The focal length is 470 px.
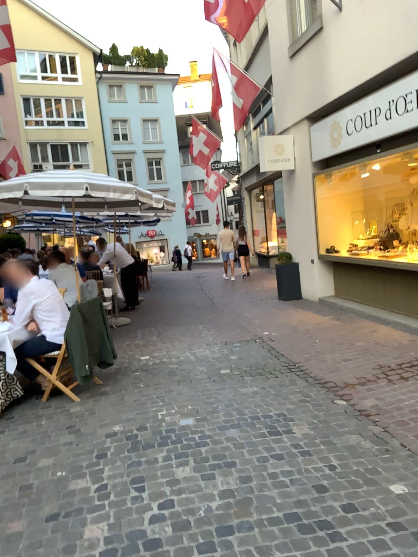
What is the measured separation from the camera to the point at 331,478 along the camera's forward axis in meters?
2.62

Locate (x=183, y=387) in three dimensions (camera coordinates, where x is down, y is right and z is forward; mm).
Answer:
(1064, -233, 4309)

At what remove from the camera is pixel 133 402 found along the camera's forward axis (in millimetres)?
4016

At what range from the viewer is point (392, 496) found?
8.02ft

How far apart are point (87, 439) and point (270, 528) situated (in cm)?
163

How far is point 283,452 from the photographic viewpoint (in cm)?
295

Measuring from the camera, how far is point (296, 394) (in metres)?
4.00

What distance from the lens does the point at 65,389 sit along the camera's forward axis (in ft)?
13.5

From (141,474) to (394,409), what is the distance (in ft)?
6.49

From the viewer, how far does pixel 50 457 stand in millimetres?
3158

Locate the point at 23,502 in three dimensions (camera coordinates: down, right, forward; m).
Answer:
(1.30, -1.04, 2.62)

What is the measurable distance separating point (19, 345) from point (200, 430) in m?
1.92

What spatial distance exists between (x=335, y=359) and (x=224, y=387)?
4.25ft

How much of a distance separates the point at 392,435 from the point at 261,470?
3.37 ft

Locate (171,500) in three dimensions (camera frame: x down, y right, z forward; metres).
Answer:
(1.22, -0.19, 2.50)

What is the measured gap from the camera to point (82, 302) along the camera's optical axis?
4.38 meters

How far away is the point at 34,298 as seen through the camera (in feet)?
14.2
